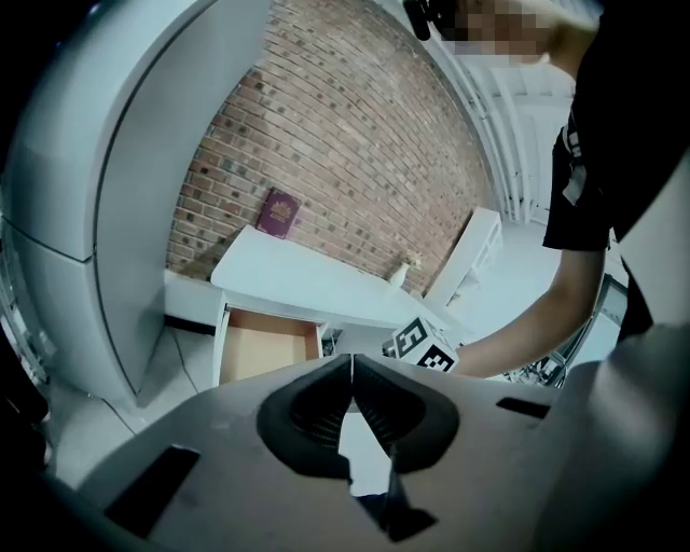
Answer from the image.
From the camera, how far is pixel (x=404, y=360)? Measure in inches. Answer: 7.8 inches from the camera.
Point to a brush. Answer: I can't spot any brush.
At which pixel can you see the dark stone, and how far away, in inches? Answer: I can't tell, because I don't see any dark stone.
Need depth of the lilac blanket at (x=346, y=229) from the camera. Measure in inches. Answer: This photo doesn't show any lilac blanket.
